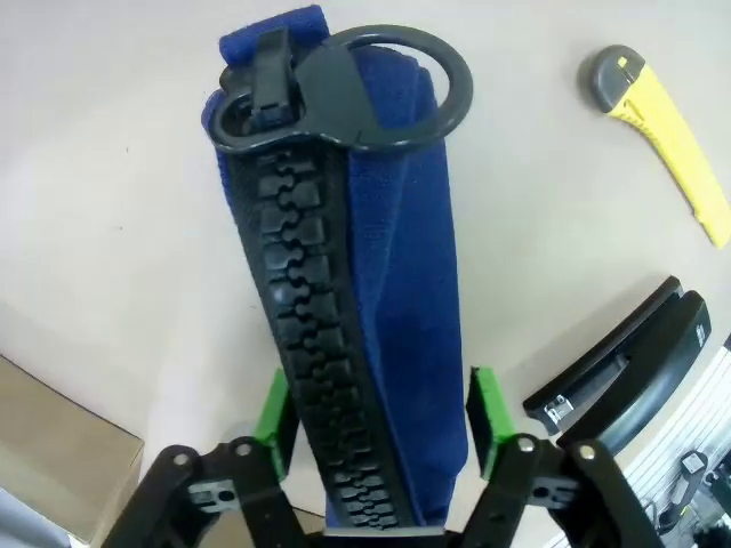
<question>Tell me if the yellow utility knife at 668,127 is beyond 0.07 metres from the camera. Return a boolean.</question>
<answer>True</answer>
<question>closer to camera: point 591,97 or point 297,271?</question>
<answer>Point 297,271</answer>
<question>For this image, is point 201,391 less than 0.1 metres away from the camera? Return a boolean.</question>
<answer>False</answer>
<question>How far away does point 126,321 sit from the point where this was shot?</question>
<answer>0.188 metres</answer>
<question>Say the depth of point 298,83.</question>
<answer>0.083 metres</answer>
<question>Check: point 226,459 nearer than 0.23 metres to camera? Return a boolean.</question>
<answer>True</answer>
